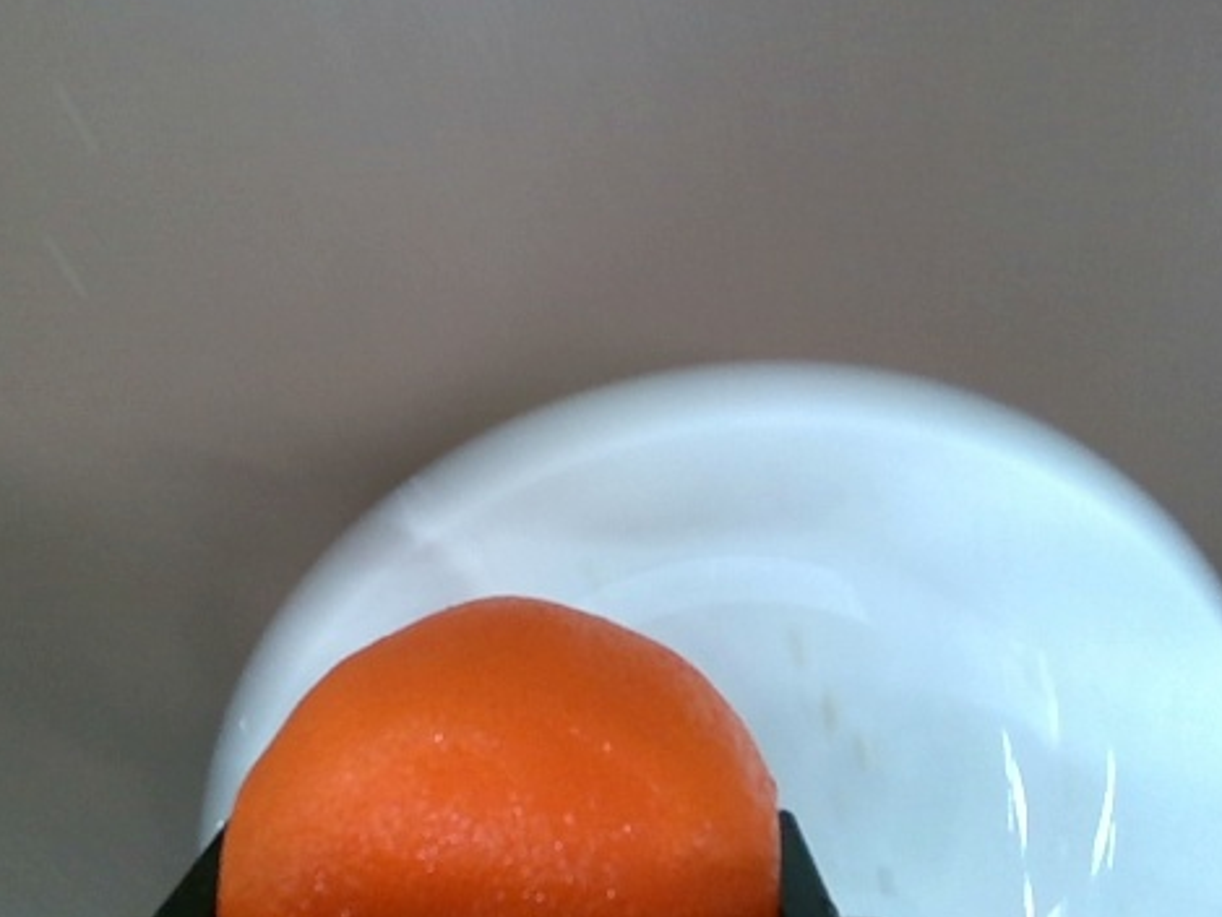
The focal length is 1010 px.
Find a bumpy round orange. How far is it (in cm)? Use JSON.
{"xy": [501, 850], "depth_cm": 11.1}
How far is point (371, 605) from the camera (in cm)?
23.5
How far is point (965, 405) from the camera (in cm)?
23.2
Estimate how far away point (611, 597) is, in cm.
23.7
